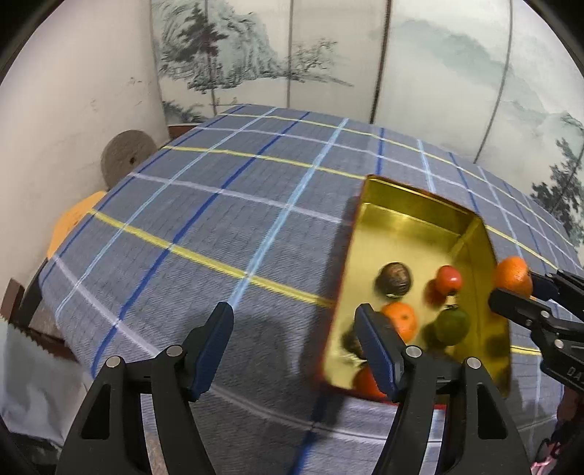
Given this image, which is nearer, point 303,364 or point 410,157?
point 303,364

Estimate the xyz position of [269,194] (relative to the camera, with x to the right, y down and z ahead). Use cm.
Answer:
(-3.0, -7.0, 29.4)

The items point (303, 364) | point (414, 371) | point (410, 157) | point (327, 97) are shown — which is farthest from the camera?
point (327, 97)

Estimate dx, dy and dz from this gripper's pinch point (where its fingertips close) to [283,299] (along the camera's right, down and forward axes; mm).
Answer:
(-8, 12, 68)

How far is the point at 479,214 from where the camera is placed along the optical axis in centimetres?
29.9

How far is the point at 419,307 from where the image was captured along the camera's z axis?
7.64 inches

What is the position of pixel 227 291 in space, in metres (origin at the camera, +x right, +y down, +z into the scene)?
(-0.061, 0.041, 0.202)

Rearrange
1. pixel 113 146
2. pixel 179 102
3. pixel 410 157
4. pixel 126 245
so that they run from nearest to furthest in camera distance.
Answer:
pixel 126 245
pixel 410 157
pixel 113 146
pixel 179 102

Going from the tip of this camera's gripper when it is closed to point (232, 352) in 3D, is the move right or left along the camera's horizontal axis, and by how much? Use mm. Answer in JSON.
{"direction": "left", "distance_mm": 49}

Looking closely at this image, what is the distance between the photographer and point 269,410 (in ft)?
0.444

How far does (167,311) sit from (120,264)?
0.328ft

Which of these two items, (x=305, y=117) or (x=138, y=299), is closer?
(x=138, y=299)

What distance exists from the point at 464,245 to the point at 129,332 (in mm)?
414

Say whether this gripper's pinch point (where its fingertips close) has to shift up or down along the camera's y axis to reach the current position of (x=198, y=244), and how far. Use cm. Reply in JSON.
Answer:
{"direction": "up", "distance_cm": 3.8}

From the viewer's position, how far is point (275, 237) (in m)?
0.245

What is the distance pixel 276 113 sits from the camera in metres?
0.529

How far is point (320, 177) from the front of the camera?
1.064 feet

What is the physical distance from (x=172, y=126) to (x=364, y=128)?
1521 mm

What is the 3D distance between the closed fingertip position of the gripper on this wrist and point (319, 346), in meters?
0.066

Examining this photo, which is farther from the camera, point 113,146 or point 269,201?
point 113,146

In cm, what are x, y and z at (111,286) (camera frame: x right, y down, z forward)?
(-20.8, 4.5, 19.3)

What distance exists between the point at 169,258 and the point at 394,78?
2.982 ft

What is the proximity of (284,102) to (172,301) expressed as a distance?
1157mm

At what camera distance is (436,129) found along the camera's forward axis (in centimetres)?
67.2

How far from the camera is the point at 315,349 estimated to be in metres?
0.170

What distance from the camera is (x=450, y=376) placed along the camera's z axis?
0.188 feet

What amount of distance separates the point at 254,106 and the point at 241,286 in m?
0.600
